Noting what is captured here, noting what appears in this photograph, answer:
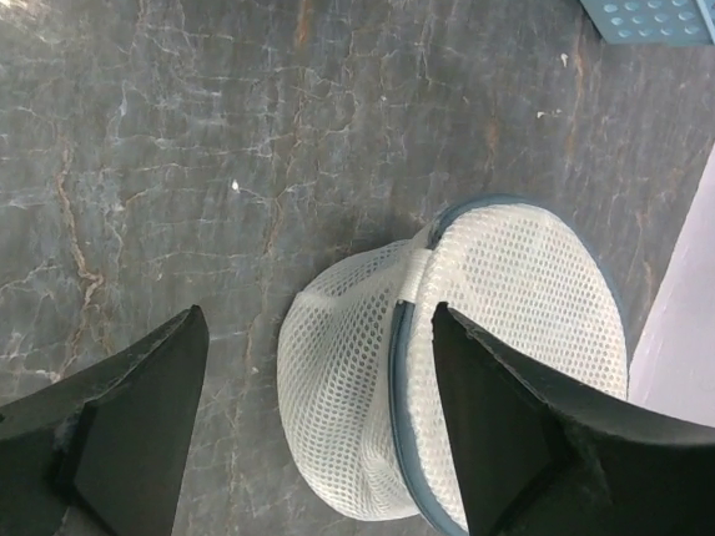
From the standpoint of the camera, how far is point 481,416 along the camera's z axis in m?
0.106

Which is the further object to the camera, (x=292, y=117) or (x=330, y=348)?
(x=292, y=117)

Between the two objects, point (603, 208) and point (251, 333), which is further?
point (603, 208)

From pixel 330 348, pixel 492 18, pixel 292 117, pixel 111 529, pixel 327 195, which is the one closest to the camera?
pixel 111 529

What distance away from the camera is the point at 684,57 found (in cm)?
53.6

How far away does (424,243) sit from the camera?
225mm

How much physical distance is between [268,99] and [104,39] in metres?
0.082

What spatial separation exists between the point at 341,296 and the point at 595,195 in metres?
0.317

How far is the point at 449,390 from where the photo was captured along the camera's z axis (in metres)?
0.131

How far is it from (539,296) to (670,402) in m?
0.464

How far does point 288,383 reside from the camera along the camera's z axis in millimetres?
295

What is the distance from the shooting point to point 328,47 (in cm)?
28.5

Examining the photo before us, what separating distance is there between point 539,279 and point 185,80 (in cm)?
19.0

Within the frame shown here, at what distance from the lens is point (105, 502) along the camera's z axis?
0.258 feet

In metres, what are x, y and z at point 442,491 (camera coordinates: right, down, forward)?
(0.033, 0.087, 0.213)

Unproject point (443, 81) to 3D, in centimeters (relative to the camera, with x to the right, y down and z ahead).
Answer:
(5.4, -11.8, 34.3)

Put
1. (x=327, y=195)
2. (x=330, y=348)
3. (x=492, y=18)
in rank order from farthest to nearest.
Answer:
1. (x=492, y=18)
2. (x=327, y=195)
3. (x=330, y=348)

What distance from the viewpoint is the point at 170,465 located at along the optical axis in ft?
0.368

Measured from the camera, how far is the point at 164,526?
0.108 meters

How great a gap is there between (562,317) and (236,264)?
167 millimetres

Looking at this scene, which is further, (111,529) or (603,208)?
(603,208)

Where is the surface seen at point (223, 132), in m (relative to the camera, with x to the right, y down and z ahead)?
(-0.066, -0.066, 0.259)

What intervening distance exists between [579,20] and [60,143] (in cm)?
38.0
